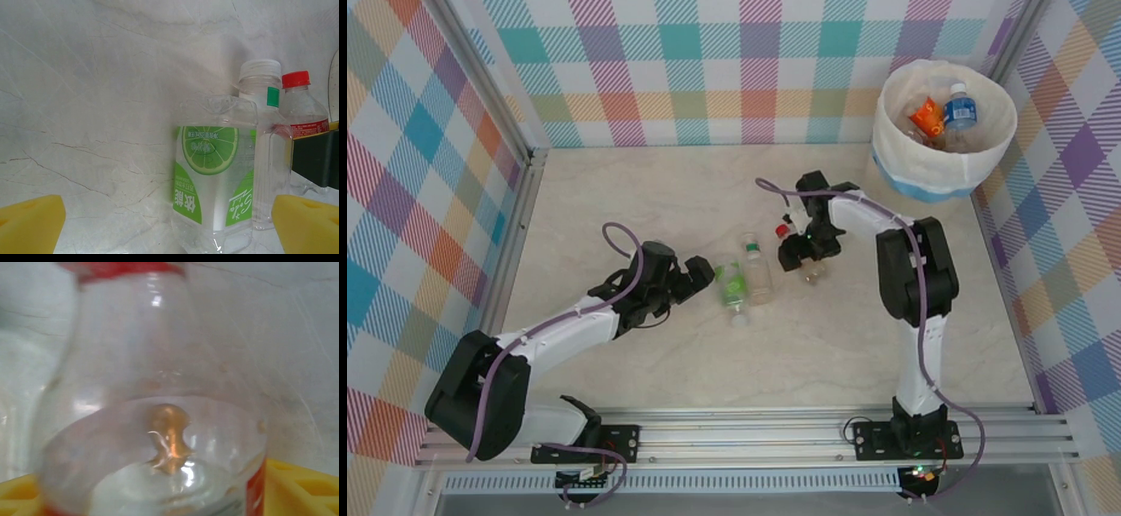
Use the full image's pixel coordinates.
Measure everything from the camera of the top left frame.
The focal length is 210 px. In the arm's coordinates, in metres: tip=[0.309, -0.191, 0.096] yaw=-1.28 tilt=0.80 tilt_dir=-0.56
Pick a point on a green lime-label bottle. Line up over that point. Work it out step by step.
Green lime-label bottle: at (214, 180)
Going straight down, the gripper lands at: (103, 179)
Error right in the picture: about 0.059 m
Error up in the picture: about 0.000 m
Picture right, in the arm's axes = (cos(yaw), sin(yaw)) = (cos(-1.28), sin(-1.28)) = (0.287, -0.958)
Picture up, in the arm's axes = (-sin(yaw), cos(yaw)) = (0.958, 0.287)
Move = error right * picture right + error up * picture up = 0.059 * (0.287, -0.958) + 0.000 * (0.958, 0.287) = (0.017, -0.057) m
New position = tip + move = (0.309, -0.191) + (0.017, -0.057) = (0.326, -0.248) m
Length of the move = sqrt(0.017^2 + (-0.057)^2) = 0.059 m
Lined up to begin with (within 0.02 m)? 0.059 >= 0.02, so no
